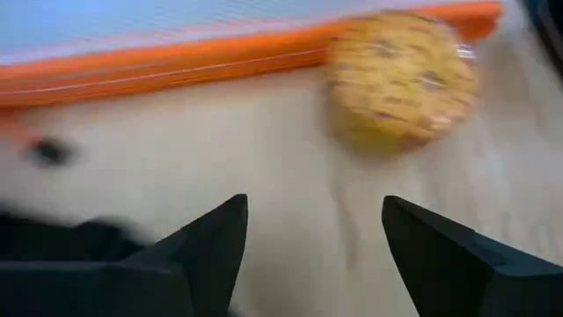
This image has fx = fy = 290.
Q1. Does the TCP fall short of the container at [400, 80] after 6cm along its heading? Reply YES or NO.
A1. NO

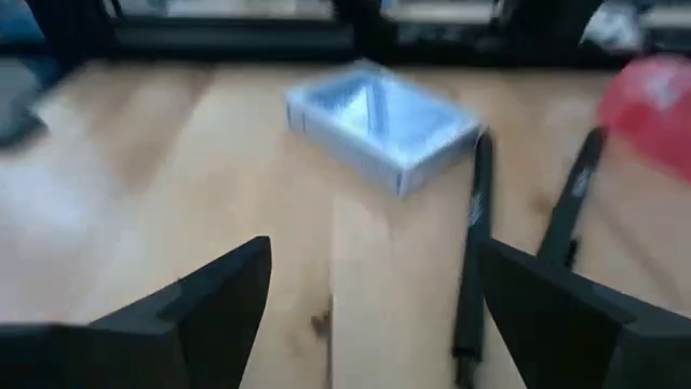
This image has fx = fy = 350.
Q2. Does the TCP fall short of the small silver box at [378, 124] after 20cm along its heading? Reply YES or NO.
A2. NO

